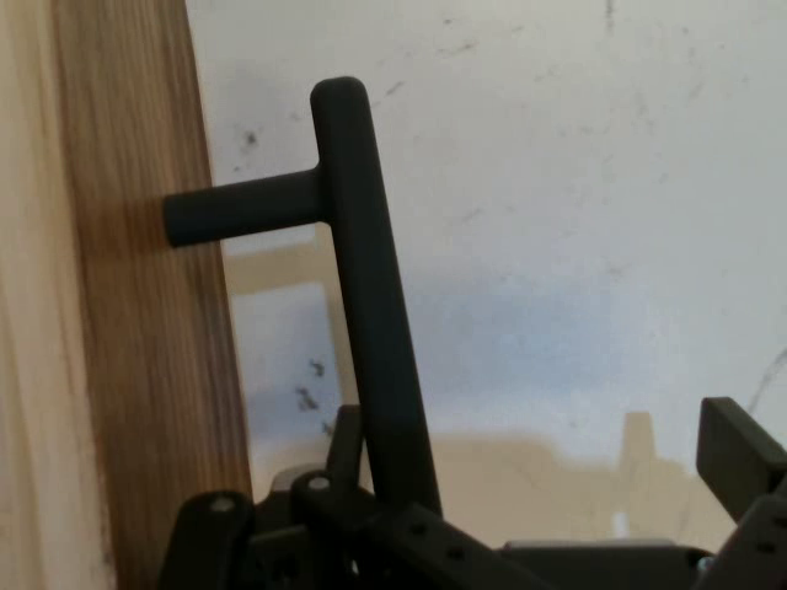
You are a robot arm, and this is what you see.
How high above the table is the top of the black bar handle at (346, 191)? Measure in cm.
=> Measured up from the table, the highest point of the black bar handle at (346, 191) is at 7.8 cm.
